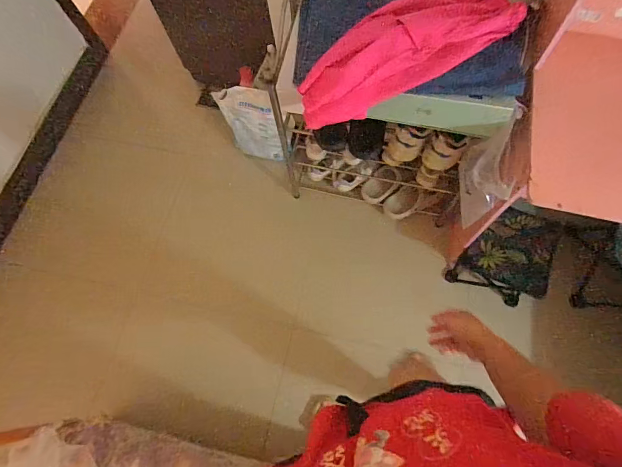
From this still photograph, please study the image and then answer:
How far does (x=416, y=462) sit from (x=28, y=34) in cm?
181.7

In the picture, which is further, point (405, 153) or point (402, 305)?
point (402, 305)

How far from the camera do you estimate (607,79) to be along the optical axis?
3.262 ft

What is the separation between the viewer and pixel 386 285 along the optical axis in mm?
1462

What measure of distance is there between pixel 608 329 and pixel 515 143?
75.1 cm

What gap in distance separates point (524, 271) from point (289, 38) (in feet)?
3.314

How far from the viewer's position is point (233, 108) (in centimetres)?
133.3

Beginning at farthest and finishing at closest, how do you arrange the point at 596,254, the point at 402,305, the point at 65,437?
1. the point at 402,305
2. the point at 596,254
3. the point at 65,437

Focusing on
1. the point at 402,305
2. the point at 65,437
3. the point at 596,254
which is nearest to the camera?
the point at 65,437

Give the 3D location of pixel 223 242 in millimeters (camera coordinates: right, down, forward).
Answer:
(-395, 35, 1741)

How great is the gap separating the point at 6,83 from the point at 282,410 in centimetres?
152.9

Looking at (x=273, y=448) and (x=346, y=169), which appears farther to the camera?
(x=346, y=169)

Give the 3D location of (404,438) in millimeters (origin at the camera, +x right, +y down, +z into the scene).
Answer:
(79, 169, 310)

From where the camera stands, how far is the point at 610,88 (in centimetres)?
99.6

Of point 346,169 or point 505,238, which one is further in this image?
point 346,169

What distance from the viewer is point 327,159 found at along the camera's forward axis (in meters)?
1.350

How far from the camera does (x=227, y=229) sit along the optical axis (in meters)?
1.728

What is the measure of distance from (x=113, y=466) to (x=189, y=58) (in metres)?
1.313

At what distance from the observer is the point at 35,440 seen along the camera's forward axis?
90.5 cm

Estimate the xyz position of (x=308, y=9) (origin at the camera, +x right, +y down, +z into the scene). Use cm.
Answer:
(-0.4, -49.3, 79.7)

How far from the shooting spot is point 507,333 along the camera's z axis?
1270mm

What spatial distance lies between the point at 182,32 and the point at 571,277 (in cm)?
159.4

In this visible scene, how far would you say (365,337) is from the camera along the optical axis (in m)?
1.483
